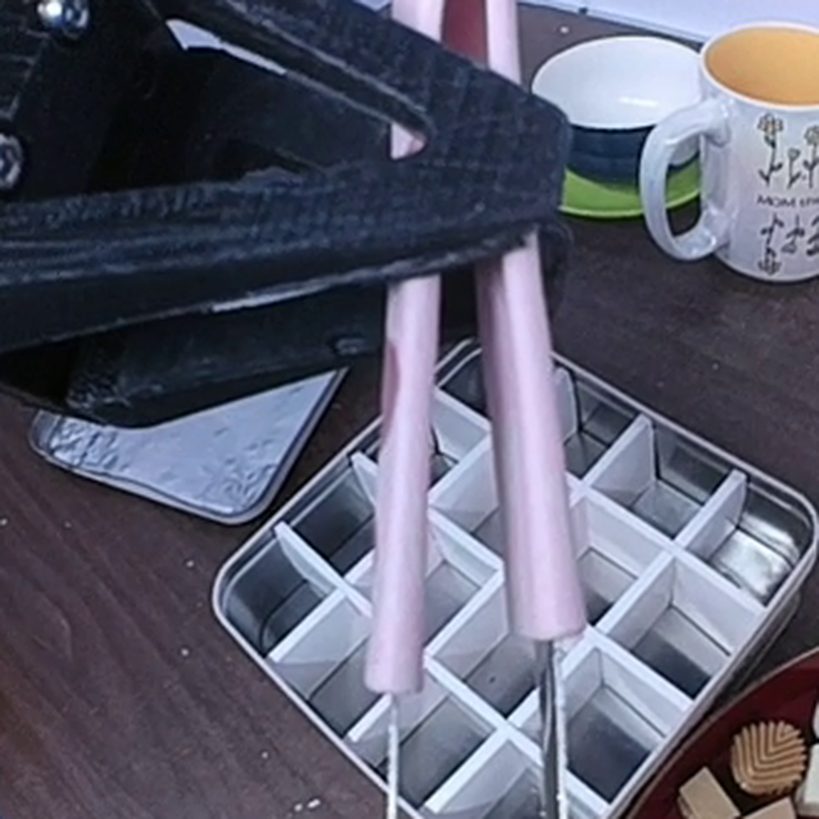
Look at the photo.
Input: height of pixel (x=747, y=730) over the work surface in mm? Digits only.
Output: 19
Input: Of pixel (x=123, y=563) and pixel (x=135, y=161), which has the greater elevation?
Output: pixel (x=135, y=161)
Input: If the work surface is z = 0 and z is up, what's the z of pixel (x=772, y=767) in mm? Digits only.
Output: 21
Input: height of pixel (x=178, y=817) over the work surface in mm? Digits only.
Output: 0
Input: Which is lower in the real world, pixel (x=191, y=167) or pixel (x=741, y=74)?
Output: pixel (x=741, y=74)
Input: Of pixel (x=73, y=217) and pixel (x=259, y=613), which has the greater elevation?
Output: pixel (x=73, y=217)
